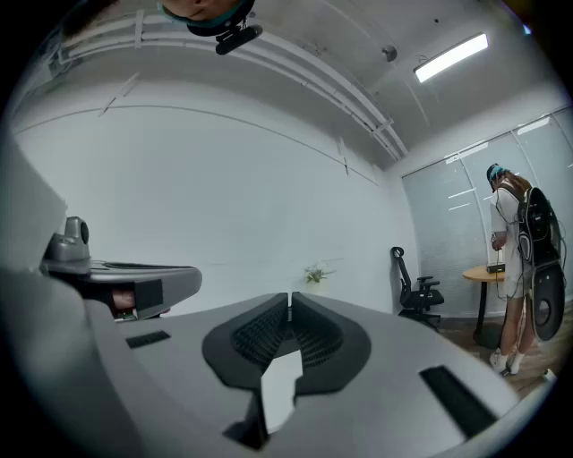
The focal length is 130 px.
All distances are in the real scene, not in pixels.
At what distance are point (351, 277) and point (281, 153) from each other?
122.4 cm

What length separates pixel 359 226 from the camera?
1330mm

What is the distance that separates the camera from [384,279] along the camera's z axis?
4.736 feet

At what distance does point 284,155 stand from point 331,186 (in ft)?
1.73

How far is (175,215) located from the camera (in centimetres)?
57.5

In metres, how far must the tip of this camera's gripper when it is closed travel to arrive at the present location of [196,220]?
0.70

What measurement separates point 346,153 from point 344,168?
325 mm

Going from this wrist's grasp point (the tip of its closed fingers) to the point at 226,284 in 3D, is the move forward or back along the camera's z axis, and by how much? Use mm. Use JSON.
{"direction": "forward", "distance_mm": 529}

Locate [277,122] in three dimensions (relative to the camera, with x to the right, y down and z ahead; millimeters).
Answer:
(-92, -990, 1066)

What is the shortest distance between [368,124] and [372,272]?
1.82 m

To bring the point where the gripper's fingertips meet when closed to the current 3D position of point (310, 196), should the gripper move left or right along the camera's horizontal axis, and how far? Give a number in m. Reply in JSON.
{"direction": "right", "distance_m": 0.184}

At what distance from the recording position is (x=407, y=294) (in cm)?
134.8

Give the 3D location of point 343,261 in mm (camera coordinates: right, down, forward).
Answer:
(474, 285, 1094)

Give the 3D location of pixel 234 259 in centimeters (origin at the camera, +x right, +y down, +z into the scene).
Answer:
(-28.7, 16.8, 68.5)

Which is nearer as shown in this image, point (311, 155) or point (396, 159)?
point (311, 155)

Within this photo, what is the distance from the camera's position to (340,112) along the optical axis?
74.15 inches

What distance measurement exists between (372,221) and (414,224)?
1032mm

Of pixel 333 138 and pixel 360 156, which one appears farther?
pixel 360 156

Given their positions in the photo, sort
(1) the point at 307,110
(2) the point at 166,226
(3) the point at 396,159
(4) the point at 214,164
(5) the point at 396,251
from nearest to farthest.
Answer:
1. (2) the point at 166,226
2. (4) the point at 214,164
3. (1) the point at 307,110
4. (5) the point at 396,251
5. (3) the point at 396,159

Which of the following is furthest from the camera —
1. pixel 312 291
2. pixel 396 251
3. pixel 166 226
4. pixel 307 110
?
pixel 396 251

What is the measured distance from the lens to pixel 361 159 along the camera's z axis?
1.77m

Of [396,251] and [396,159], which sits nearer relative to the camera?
[396,251]

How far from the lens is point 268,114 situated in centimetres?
103.0

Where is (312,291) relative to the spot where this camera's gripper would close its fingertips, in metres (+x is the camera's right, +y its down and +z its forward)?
(0.174, 0.383, 0.776)

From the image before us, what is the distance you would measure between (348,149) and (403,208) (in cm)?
137.3

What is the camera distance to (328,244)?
104.3cm

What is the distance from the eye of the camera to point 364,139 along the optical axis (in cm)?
212.6
